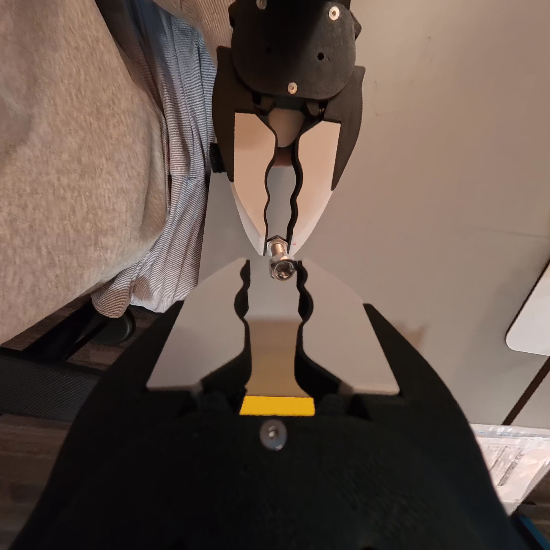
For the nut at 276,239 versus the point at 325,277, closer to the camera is the point at 325,277.
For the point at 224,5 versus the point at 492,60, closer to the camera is the point at 224,5.
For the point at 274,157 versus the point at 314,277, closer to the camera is the point at 314,277.
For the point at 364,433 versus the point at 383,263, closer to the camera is the point at 364,433.
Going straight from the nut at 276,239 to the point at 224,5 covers 18 centimeters.
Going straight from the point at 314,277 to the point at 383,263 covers 25 centimeters.
